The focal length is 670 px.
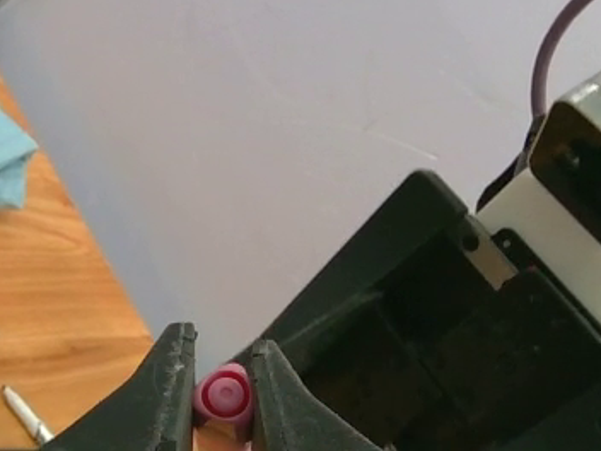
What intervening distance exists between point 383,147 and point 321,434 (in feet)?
2.02

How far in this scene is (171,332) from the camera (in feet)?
0.46

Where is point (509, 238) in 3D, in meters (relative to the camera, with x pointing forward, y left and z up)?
(0.224, -0.067, -0.005)

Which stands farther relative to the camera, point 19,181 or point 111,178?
point 111,178

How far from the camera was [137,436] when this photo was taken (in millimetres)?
84

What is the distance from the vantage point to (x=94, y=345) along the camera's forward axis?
21.46 inches

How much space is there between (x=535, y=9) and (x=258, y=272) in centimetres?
36.7

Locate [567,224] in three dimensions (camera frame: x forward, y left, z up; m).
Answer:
(0.220, -0.084, 0.000)

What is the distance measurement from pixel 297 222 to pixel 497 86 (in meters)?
0.23

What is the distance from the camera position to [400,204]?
223mm

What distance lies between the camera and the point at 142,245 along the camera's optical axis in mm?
730

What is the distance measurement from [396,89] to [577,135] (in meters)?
0.50

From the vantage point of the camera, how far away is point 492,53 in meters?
0.67

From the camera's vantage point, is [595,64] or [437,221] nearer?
[437,221]

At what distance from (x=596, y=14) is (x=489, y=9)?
0.09m

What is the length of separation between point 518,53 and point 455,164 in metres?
0.12

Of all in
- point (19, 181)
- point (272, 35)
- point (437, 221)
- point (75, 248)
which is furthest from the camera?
point (272, 35)

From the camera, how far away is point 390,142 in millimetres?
688

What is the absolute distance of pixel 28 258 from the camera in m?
0.54

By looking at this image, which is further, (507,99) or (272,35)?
(272,35)

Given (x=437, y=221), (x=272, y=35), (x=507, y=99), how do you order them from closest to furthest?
1. (x=437, y=221)
2. (x=507, y=99)
3. (x=272, y=35)

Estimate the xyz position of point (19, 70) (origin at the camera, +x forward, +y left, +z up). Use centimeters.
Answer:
(77.8, 33.6, 18.5)

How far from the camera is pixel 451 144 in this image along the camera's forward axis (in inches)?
26.62
